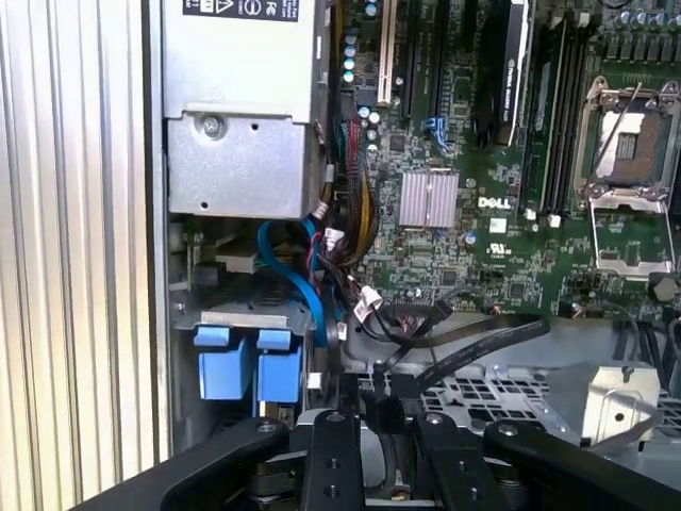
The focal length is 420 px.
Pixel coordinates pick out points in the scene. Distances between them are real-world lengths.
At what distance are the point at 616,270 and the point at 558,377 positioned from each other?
0.300ft

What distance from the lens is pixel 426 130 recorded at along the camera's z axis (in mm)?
325

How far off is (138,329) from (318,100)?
0.277m

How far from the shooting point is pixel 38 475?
401 mm

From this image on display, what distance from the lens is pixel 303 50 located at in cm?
18.2

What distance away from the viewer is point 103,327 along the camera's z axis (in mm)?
375

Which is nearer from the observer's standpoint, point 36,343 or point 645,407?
point 645,407

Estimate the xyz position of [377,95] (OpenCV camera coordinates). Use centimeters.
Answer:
(2.7, -12.4, 31.6)

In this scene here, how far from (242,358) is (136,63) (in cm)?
26.8

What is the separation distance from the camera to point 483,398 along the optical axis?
0.333 metres

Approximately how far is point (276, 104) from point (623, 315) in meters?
0.337

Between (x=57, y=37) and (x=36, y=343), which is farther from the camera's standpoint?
(x=36, y=343)

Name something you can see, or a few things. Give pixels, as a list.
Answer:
- thin blue wire (301,280)

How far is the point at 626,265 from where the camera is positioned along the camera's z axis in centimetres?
31.5

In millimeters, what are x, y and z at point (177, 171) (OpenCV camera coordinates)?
(-75, -40, 192)

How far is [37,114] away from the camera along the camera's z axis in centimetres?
34.5

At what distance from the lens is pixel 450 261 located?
0.346 meters

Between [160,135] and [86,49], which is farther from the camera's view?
[86,49]
